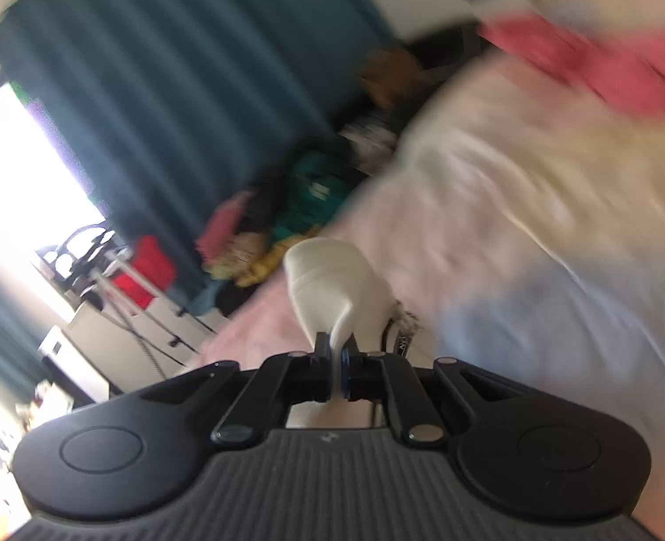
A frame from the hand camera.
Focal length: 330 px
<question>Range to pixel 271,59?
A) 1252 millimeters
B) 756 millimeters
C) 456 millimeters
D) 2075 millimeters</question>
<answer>A)</answer>
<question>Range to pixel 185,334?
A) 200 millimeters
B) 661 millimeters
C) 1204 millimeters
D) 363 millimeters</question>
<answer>C)</answer>
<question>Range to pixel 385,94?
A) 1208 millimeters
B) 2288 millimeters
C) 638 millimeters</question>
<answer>A)</answer>
